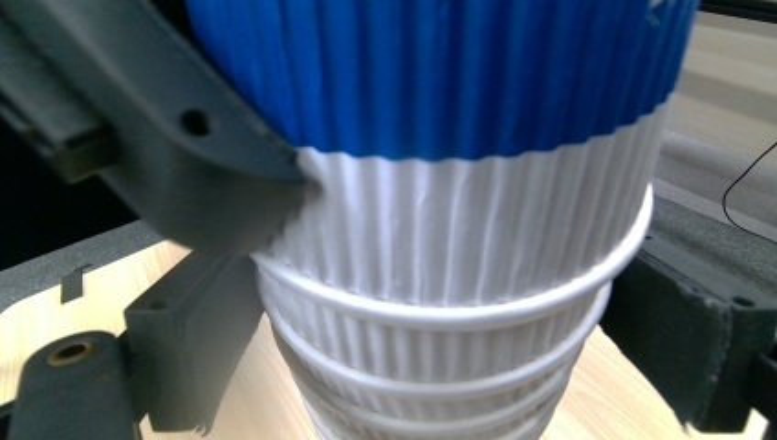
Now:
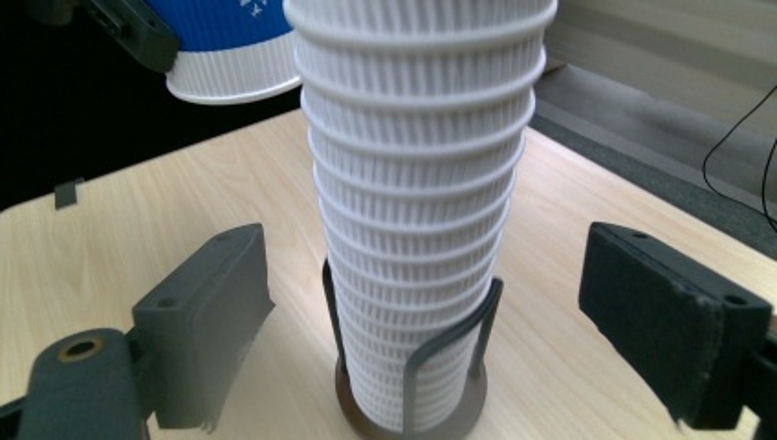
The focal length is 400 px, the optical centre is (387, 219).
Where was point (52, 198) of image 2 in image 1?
[58, 292]
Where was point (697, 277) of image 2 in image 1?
on the gripper
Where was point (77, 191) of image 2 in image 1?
[84, 281]
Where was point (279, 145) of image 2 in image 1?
hidden
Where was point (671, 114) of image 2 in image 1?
[686, 146]
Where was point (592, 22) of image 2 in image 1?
hidden
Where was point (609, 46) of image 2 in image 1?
hidden
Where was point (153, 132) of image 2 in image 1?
hidden
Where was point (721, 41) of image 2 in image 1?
[733, 76]
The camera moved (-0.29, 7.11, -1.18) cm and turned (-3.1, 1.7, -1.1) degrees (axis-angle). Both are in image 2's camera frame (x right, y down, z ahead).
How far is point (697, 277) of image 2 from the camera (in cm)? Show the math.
In image 1: it moves with the camera, so can't triangulate
Estimated depth ~ 6.9 cm
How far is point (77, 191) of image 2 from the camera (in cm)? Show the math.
In image 1: (84, 281)
Lens distortion: small
Corrected for the turn = (84, 281) rotated by (3.1, -1.7, 1.1) degrees = (66, 254)
Parallax in y = 254 - 191 = 63 px
Pixels from centre = 254 - 219 = 35 px
Depth = (focal length * move down - pixels from centre * move ahead) / parallax = (400 * 7.11 - 35 * (-1.18)) / 63 = (2844 - (-41.3)) / 63 = 2885.3 / 63 = 45.8 cm
